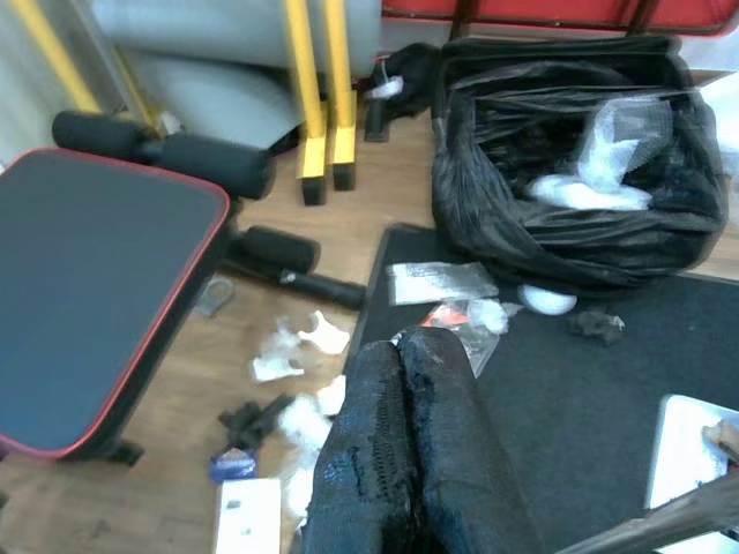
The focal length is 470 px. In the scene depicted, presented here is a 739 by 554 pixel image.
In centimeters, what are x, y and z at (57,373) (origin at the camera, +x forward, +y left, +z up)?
(34.8, 23.9, -7.4)

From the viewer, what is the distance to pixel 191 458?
72.7cm

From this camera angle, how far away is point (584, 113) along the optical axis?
2.621ft

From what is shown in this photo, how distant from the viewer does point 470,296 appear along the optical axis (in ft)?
2.804

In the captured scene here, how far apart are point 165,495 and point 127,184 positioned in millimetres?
490

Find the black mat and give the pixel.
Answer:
(601,380)

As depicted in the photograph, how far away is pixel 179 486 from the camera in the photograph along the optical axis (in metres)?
0.703

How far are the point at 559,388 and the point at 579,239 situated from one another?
248 mm

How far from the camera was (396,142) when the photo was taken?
113.3 cm

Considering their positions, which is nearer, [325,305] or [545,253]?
[545,253]

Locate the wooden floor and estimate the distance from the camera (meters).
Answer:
[345,232], 0.978 meters

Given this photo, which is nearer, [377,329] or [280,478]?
[280,478]

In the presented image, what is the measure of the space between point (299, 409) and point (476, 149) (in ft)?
1.625

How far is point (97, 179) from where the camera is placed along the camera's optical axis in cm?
46.4

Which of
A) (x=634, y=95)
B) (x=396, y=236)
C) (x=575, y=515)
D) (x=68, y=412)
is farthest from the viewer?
(x=396, y=236)

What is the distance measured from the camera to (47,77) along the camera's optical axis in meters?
1.017

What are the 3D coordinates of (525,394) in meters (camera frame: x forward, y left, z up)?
(0.767, -0.249, -0.197)

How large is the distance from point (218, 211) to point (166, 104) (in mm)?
731

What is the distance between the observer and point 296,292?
2.951 feet
